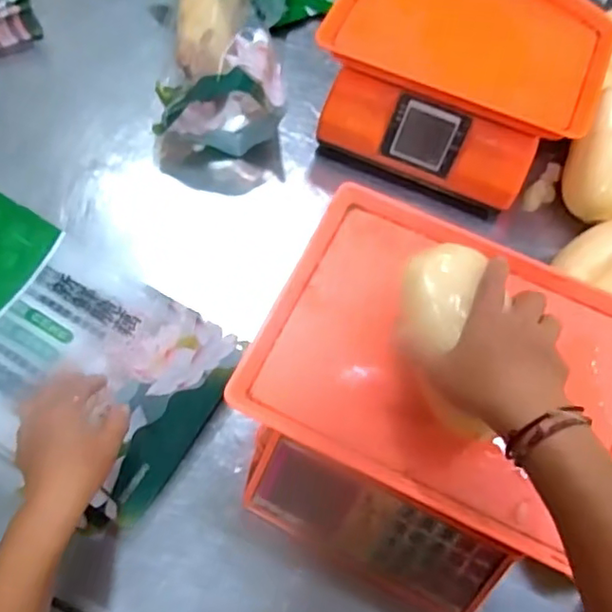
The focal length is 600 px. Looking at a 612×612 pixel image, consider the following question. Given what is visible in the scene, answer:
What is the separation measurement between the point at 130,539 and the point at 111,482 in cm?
5.1

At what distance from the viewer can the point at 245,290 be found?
60.6 cm

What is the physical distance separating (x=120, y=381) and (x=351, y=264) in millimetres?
238

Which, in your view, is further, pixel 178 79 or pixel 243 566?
pixel 178 79

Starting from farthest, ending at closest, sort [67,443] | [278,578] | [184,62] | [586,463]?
[184,62], [278,578], [67,443], [586,463]

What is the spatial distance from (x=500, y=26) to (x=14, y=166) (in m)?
0.559

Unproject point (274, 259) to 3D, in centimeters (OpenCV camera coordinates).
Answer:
(-3.4, -4.8, 63.3)

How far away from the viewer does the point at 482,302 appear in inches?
16.55

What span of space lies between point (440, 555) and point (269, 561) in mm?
148

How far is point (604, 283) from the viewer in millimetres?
606

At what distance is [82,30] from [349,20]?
36.4 cm

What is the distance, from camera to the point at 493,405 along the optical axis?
0.348 meters

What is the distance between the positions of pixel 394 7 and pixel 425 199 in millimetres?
204

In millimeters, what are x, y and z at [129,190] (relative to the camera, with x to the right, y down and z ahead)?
(-199, -129, 668)

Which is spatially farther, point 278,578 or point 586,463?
point 278,578

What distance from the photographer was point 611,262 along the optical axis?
612 mm

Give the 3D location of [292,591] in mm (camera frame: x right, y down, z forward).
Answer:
(-12, 243, 502)

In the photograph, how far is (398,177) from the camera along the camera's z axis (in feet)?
2.318

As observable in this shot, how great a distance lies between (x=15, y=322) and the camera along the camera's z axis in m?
0.562

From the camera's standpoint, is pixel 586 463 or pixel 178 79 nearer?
pixel 586 463

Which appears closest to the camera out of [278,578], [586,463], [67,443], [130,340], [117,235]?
[586,463]

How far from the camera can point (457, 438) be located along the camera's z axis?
443 mm

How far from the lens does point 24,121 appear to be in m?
0.702
